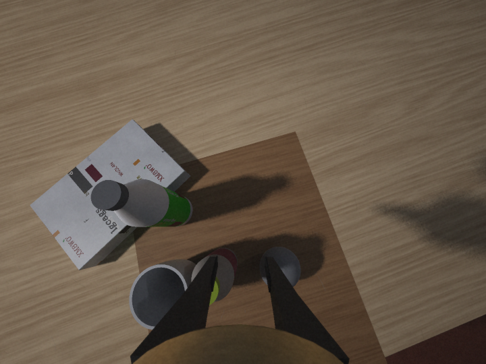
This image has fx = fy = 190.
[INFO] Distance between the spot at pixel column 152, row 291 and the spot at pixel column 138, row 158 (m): 0.23
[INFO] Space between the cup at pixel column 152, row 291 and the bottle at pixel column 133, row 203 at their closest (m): 0.05
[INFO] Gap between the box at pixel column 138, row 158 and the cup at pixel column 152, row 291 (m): 0.10
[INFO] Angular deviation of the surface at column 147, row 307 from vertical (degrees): 2
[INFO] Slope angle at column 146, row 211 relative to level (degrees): 65
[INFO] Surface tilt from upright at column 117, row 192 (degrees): 89
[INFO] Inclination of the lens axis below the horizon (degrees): 77
